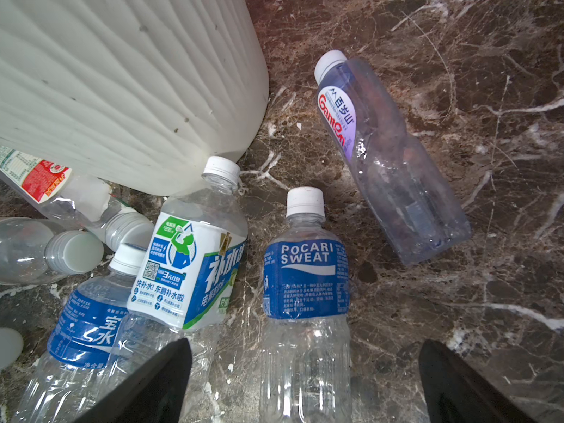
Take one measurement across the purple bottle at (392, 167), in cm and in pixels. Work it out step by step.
Physical size: about 18.2 cm
Opposite edges: (325, 53), (441, 251)
Size in the image = sqrt((441 - 325)^2 + (251 - 53)^2) = 229 px
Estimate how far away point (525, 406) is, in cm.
16.3
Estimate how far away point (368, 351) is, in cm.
19.2
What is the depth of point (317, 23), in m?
0.276
